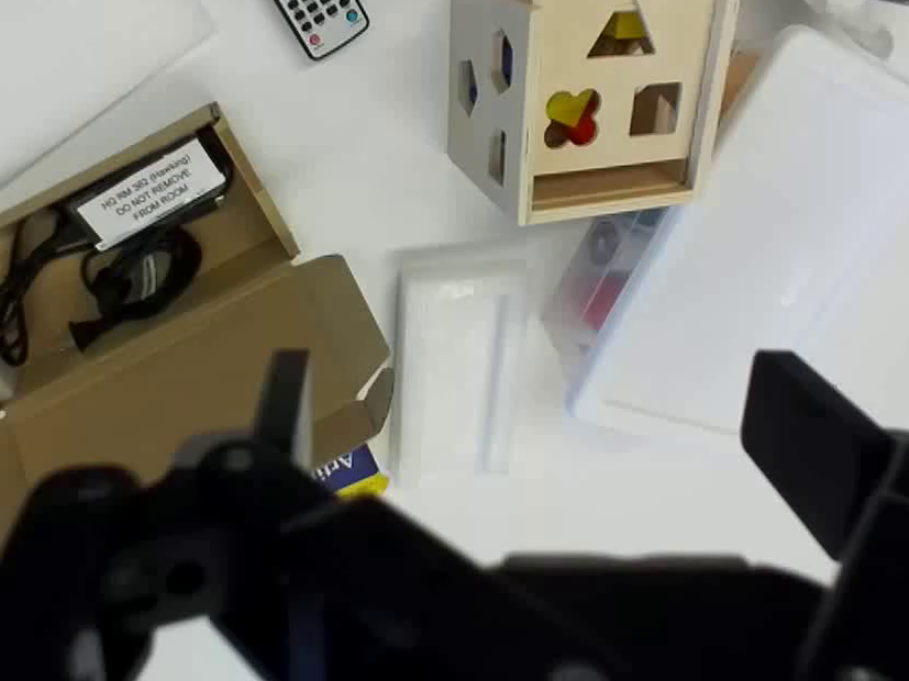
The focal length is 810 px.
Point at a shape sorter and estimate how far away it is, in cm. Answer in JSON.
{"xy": [614, 73], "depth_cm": 51.3}
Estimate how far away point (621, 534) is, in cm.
93.3
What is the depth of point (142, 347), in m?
0.61
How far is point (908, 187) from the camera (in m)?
0.64
